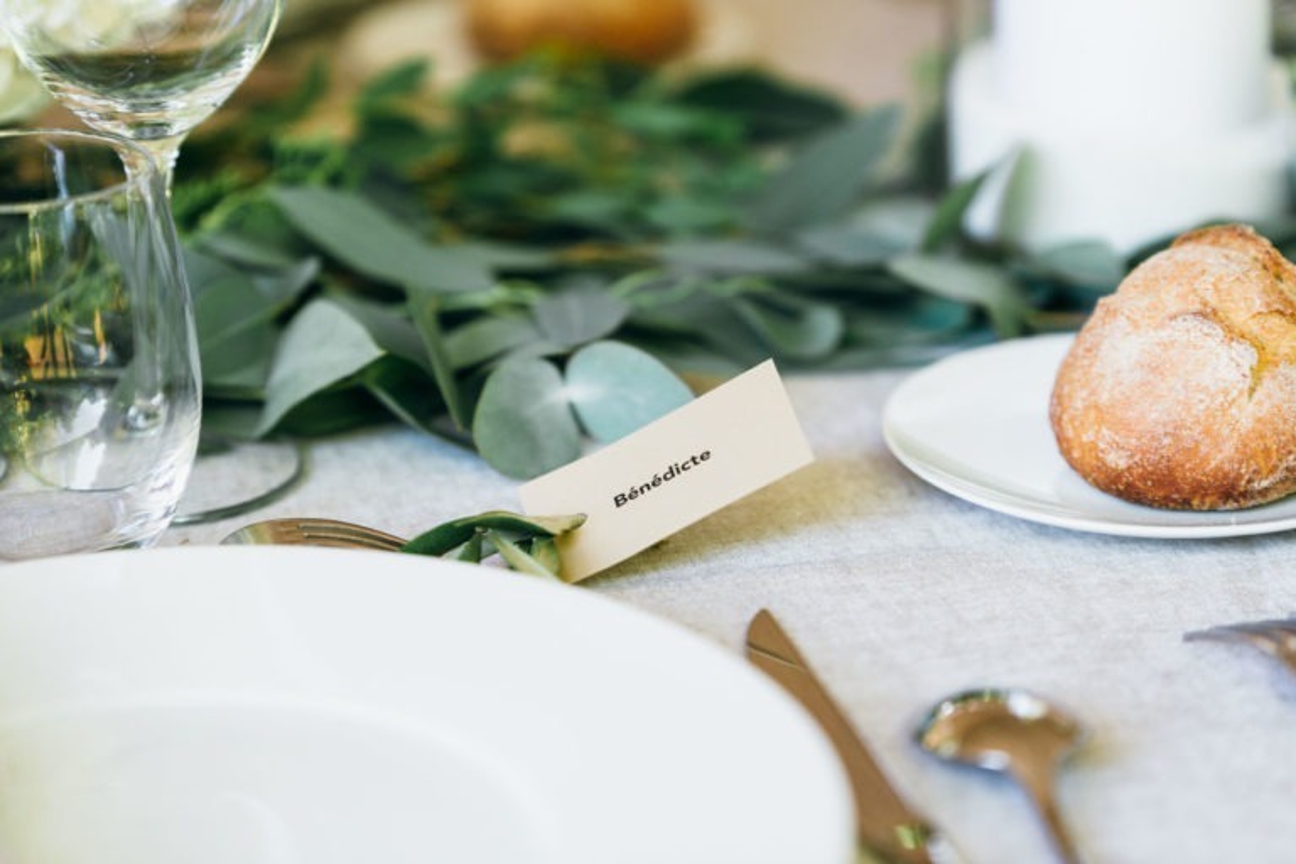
Input: How far is the green leaf at (378, 242) from me, looking through this camera? Answer in m. Just the number.
Output: 0.882
Input: Work out how far the round eucalyptus leaf at (621, 388) is from the camera's viewpoint. Answer in m. Just the number.
Output: 0.766
Input: depth from camera for the silver fork at (314, 534)
Answer in m. Just the number.
Output: 0.693
Input: Estimate how far from the lens the cream place card at (672, 473) is. Answer in m. Just the number.
Output: 0.694
Input: What depth would a depth sensor at the camera report for the wine glass base? Answer in m. Just the number.
Output: 0.774
Input: what depth is pixel (145, 275) at
Answer in m. Just the number.
Output: 0.648
